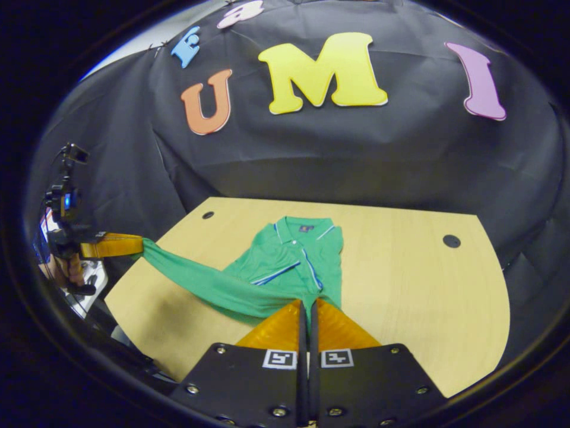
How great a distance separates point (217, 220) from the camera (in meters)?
0.65

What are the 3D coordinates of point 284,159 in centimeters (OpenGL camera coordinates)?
(-0.4, 19.9, -59.3)

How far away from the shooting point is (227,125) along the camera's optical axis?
1.977 ft

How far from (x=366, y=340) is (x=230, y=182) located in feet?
2.50

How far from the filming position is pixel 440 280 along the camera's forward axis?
0.26m

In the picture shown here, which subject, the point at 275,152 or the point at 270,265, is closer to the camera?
the point at 270,265

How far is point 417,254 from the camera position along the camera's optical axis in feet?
1.13

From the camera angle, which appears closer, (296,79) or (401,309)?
(401,309)

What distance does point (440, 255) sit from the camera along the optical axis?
1.042ft

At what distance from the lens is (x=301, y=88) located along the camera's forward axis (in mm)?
432

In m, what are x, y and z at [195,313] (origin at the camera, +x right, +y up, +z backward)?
(-0.199, -0.235, -0.321)

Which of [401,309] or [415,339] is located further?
[401,309]

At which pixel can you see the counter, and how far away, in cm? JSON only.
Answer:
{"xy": [418, 309], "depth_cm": 23.2}

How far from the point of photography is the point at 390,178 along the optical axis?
0.48 m

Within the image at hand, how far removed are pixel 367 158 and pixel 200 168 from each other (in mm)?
677

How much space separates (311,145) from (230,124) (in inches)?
12.59

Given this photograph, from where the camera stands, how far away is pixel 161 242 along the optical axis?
597 mm

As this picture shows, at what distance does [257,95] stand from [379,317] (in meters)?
0.73
